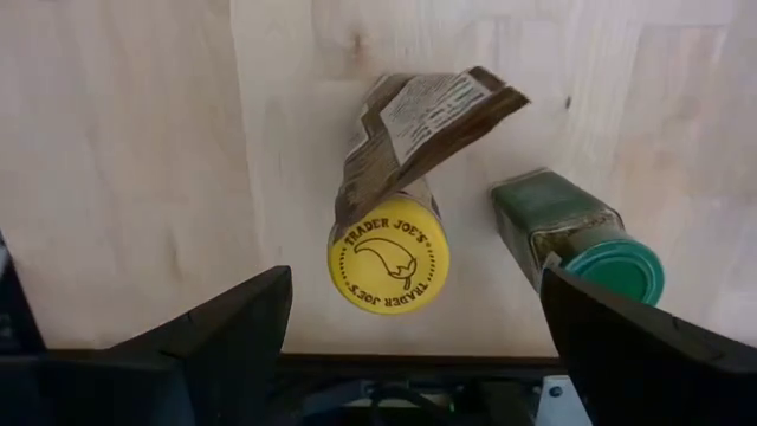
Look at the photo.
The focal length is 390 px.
Question: Planning a pinch grasp on the lid near <390, 253>: how wide is it?
Answer: About 48 mm, judging by the image.

Question: What distance separates the green-lidded jar near <556, 220> from the camera?
Answer: Depth: 180 mm.

Question: Looking at this photo, what's the depth of the brown packet near <429, 111>?
Answer: It's 152 mm away.

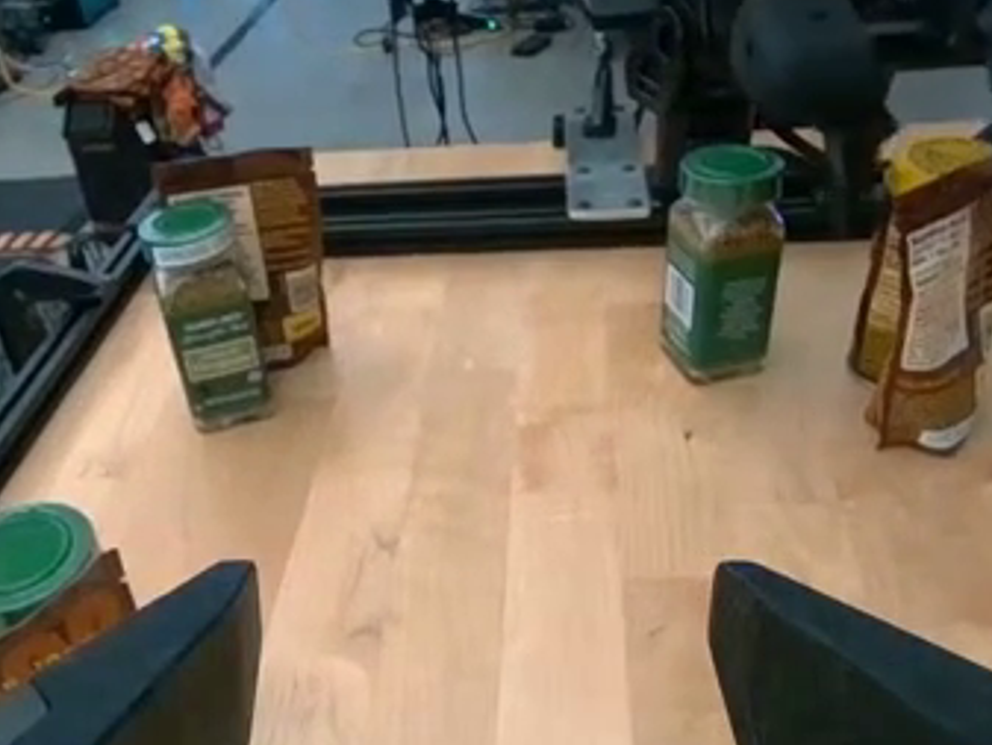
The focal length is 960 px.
Question: Planning a pinch grasp on the green-lidded jar near <725, 239>: how wide is it?
Answer: About 51 mm, judging by the image.

Question: What distance separates the packet near <260, 181> from the camera?
Answer: Depth: 470 mm.

Question: Looking at this photo, what's the depth of the green-lidded jar near <725, 239>?
Answer: It's 431 mm away.

